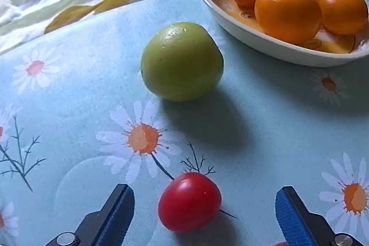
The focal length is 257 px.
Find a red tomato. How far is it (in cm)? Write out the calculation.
Location: (189, 201)
Edges: (164, 226), (212, 181)
Size in the image = sqrt((212 - 164)^2 + (226 - 181)^2) = 66 px
Real size ≈ 3.5 cm
Distance = focal length * real size / size in the image = 257 * 3.5 / 66 = 13.6 cm
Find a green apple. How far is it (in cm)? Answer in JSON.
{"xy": [182, 61], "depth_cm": 14.8}
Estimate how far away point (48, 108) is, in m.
0.173
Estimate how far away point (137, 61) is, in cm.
20.3
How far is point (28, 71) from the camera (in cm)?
19.1
